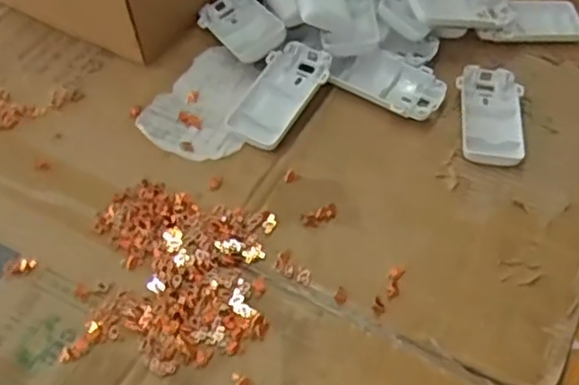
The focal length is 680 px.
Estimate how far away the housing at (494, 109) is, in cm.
53.0
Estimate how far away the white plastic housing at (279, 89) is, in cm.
52.3
